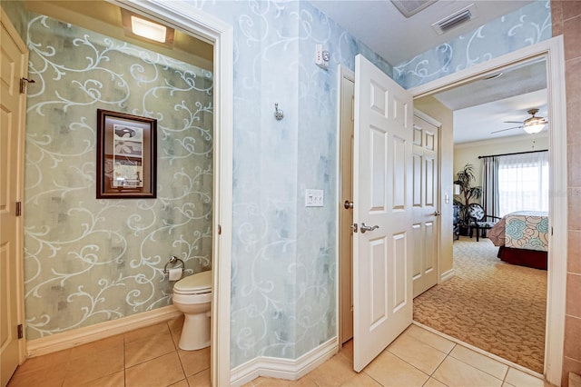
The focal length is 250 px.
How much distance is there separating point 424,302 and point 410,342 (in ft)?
2.63

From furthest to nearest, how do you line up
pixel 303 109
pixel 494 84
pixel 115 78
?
pixel 494 84, pixel 115 78, pixel 303 109

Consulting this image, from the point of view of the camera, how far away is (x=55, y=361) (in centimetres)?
162

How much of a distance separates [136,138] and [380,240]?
6.84 ft

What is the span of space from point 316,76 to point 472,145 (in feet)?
22.8

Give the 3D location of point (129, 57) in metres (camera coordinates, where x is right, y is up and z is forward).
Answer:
(-1.32, 1.11, 2.02)

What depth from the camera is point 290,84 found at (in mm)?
1484

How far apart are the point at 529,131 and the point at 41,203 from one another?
242 inches

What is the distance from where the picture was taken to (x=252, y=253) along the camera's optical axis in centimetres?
147

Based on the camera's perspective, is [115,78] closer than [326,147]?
No

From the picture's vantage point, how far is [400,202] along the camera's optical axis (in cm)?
186

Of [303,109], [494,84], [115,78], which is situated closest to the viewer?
[303,109]

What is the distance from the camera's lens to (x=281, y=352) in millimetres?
1496

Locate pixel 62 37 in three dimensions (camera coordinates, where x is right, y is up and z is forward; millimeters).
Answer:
(-1652, 1127, 1782)

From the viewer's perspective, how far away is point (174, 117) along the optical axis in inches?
88.0

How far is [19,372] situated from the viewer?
1.51 m

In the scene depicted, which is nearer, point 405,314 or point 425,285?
point 405,314

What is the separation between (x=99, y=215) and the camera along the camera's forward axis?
1.91 meters

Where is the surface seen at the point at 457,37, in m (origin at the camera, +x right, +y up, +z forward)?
(1.27, 1.19, 1.88)

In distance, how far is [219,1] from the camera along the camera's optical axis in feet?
4.41

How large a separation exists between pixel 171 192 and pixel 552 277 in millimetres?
2768

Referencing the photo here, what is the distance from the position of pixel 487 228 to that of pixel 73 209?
7.39 metres
